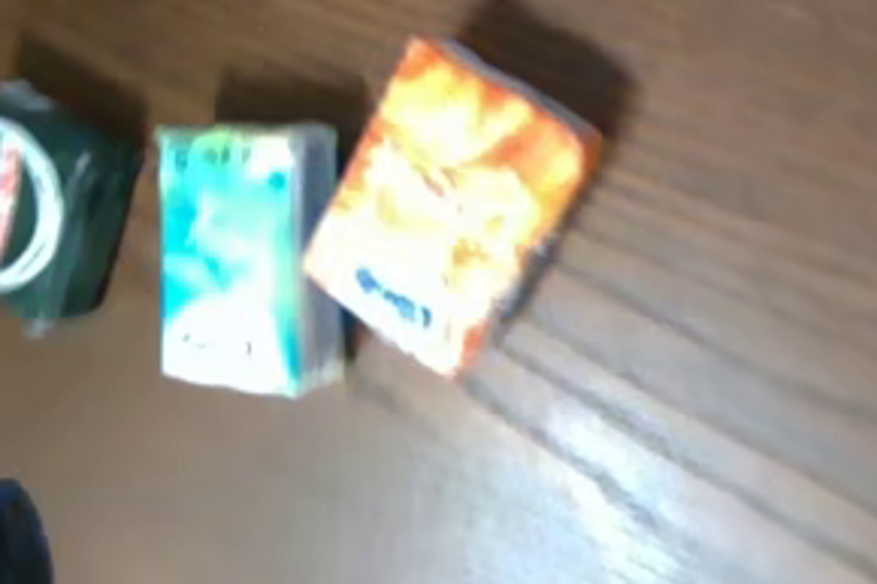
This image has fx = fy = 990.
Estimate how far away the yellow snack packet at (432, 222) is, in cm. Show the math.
Real size ≈ 7.6 cm
Edge pixels: (371, 326), (515, 84)
Size in the image = √((515 - 371)² + (326 - 84)²) = 282 px
Depth = focal length · real size / size in the image = 990 · 7.6 / 282 = 26.7 cm
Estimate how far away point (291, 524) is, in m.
0.314
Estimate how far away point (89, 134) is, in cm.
32.1
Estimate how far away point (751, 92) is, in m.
0.245
